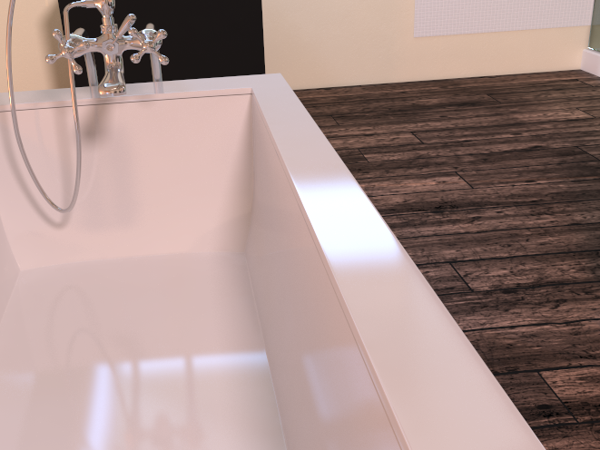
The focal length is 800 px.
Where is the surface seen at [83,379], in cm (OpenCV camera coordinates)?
(-38, 27, 139)

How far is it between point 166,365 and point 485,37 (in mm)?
3972

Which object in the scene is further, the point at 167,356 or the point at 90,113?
the point at 90,113

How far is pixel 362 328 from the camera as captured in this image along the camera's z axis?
80 centimetres

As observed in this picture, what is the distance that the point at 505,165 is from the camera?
337 cm

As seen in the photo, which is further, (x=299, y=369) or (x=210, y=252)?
(x=210, y=252)

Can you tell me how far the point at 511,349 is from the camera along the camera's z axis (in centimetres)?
203

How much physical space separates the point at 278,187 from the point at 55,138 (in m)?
0.67

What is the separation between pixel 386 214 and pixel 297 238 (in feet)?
5.64

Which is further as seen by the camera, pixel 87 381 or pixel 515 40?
pixel 515 40

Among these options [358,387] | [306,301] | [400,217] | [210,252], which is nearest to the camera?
[358,387]

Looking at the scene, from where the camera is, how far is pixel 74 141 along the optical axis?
182cm

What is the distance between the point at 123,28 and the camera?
1.58 m

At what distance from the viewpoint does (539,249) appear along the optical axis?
2.58m

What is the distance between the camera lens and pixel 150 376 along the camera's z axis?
1398 millimetres

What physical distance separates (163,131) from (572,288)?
4.09 ft

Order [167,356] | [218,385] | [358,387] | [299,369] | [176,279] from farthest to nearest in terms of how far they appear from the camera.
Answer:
[176,279] > [167,356] > [218,385] > [299,369] > [358,387]

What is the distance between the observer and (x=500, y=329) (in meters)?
2.12

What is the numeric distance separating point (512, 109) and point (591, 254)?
1836mm

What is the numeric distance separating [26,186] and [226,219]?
47 centimetres

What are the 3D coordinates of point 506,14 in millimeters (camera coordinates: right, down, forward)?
(1206, -1236, 4875)

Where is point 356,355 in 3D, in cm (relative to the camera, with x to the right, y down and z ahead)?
(6, 13, 81)

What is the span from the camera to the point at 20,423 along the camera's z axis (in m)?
1.28
